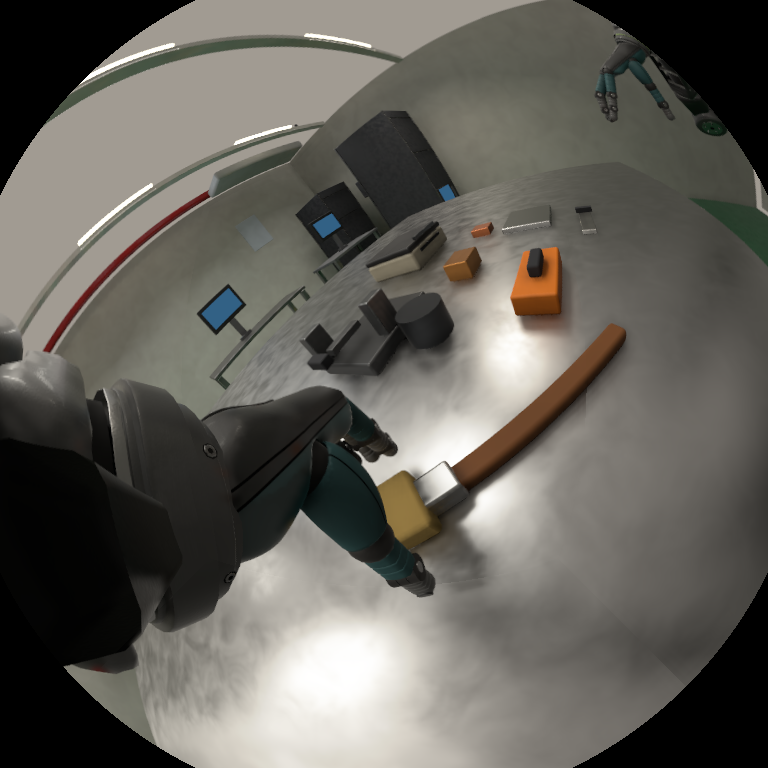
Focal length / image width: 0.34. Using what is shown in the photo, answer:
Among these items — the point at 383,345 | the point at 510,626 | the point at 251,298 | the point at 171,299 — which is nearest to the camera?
the point at 510,626

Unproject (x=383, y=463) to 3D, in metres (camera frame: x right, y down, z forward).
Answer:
(0.000, 0.079, 0.247)

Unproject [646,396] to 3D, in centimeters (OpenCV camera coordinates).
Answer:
(21.0, 1.0, 12.9)

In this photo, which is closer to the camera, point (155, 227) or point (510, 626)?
point (510, 626)

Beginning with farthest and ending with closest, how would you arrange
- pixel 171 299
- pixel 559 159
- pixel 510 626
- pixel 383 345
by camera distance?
1. pixel 171 299
2. pixel 559 159
3. pixel 383 345
4. pixel 510 626

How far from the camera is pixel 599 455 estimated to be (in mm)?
134

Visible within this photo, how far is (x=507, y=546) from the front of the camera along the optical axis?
0.134 meters

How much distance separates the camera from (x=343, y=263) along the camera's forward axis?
4457 mm

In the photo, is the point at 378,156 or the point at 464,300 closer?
the point at 464,300

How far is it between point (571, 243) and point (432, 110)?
4380 mm

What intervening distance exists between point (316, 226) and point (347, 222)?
0.857m

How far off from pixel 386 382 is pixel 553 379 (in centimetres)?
20.5

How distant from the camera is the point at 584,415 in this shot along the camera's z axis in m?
0.160

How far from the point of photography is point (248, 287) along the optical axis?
13.241ft

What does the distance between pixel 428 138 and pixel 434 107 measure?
0.589 meters

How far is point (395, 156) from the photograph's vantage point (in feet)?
7.978

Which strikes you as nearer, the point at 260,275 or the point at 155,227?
the point at 155,227

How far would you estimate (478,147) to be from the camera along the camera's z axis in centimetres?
252.5

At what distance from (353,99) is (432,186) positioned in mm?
2608

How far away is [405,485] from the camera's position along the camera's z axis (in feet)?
0.601

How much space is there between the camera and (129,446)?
29 mm

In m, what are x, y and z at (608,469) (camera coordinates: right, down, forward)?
(0.155, 0.059, 0.123)

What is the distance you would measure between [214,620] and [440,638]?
1.009ft
